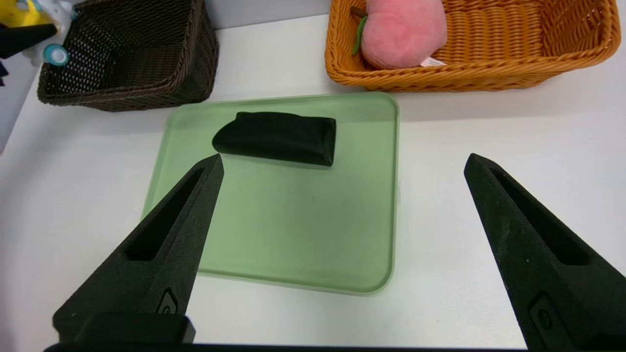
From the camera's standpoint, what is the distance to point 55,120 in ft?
2.12

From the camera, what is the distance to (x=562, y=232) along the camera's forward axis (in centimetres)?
8.2

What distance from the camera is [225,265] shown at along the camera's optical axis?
43.4cm

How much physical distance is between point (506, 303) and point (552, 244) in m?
0.31

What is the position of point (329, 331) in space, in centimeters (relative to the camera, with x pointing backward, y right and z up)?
(-37.1, 1.7, -18.0)

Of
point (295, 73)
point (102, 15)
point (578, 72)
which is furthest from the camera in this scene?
point (102, 15)

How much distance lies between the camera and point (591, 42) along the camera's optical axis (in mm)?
322

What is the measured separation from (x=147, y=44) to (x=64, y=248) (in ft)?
1.30

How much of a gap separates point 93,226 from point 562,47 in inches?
28.04

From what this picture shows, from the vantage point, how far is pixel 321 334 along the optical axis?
0.37 m

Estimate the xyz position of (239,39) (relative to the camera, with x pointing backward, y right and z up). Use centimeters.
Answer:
(-57.0, -13.7, 24.9)

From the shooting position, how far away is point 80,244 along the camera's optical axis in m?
0.52

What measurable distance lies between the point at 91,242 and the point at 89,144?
0.19 m

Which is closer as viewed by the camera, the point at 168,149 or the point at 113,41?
the point at 168,149

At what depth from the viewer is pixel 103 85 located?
0.60 metres

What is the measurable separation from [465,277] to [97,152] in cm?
63.2

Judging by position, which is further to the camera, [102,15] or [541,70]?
[102,15]

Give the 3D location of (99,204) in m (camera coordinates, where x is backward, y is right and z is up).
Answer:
(-0.537, -0.368, -0.046)

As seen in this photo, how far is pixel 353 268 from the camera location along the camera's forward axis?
0.39m

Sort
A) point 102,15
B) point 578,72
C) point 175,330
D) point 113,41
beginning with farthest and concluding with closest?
point 113,41 → point 102,15 → point 578,72 → point 175,330

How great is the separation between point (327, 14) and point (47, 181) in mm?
600

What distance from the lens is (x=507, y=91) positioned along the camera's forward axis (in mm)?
405
